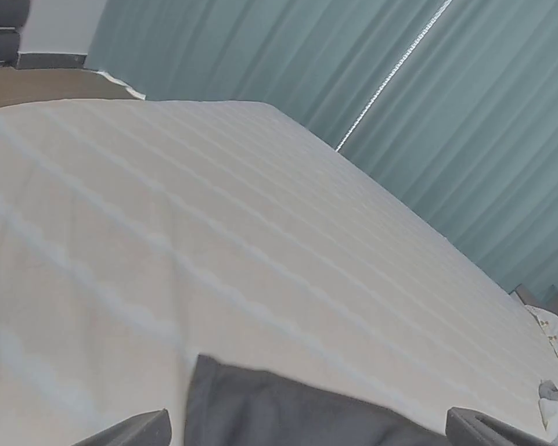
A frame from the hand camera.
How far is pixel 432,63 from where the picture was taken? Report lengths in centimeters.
118.8

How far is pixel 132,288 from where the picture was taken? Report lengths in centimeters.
21.6

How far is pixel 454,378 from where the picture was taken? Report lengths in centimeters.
34.1

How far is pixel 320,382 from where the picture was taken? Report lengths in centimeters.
23.2

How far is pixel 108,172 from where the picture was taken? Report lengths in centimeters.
31.3

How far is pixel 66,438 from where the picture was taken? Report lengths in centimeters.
11.4

